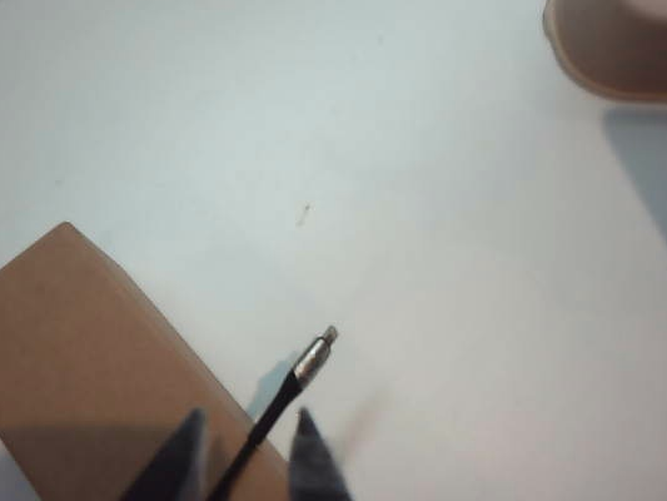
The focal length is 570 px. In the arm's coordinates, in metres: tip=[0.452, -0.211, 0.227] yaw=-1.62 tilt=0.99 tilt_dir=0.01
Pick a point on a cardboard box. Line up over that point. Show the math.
Cardboard box: at (79, 375)
Going straight down, the gripper lands at: (311, 473)
Offset right in the image ≈ -0.084 m
Offset up in the image ≈ 0.029 m
Image right, in the arm's axes = (cos(yaw), sin(yaw)) = (cos(-1.62), sin(-1.62)) = (-0.049, -0.999)
Image up, in the arm's axes = (-sin(yaw), cos(yaw)) = (0.999, -0.049)
Move = offset right × image right + offset up × image up = -0.084 × (-0.049, -0.999) + 0.029 × (0.999, -0.049) = (0.033, 0.082) m
Target = tip + move = (0.452, -0.211) + (0.033, 0.082) = (0.485, -0.129) m
Distance to move = √(0.033² + 0.082²) = 0.088 m
Lined up to begin with (within 0.02 m)? 0.088 ≥ 0.02, so no
